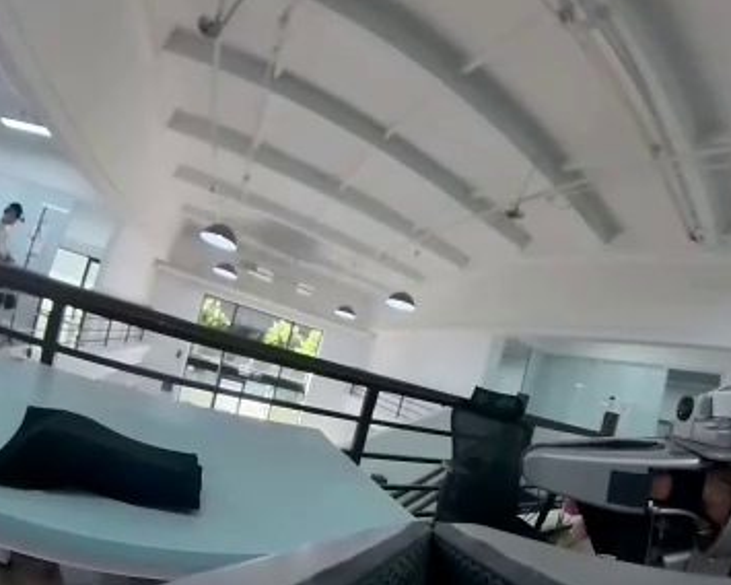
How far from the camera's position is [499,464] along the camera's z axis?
1.466 m

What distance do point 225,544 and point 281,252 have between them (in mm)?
7629

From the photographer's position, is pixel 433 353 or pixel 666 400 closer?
pixel 666 400

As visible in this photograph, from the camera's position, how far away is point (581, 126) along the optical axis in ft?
8.301

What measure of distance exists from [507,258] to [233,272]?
5839mm

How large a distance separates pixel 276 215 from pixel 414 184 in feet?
9.592

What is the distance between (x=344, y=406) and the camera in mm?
7272

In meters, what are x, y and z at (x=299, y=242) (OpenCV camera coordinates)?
(-1.502, -1.164, 7.357)

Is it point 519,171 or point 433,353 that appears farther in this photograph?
point 433,353

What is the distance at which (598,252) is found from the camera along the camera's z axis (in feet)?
13.117

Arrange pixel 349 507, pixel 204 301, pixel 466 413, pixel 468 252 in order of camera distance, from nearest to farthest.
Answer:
1. pixel 349 507
2. pixel 466 413
3. pixel 468 252
4. pixel 204 301

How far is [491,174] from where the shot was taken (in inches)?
153.70

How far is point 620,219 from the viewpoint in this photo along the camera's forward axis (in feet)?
10.866

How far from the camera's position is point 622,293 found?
342.7 cm

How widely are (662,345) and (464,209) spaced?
336.4cm

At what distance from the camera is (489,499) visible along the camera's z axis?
4.434 feet

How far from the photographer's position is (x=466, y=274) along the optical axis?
6324 millimetres

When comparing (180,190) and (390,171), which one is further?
(180,190)

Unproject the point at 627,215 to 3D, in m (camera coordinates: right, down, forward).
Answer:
(3.210, -1.176, 3.183)

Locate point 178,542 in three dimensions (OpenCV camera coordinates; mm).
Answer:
(-264, 302, 303)

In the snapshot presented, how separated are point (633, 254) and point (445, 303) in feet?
12.199

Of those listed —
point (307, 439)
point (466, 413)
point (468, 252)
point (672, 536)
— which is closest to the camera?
point (672, 536)

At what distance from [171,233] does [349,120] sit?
5.315m
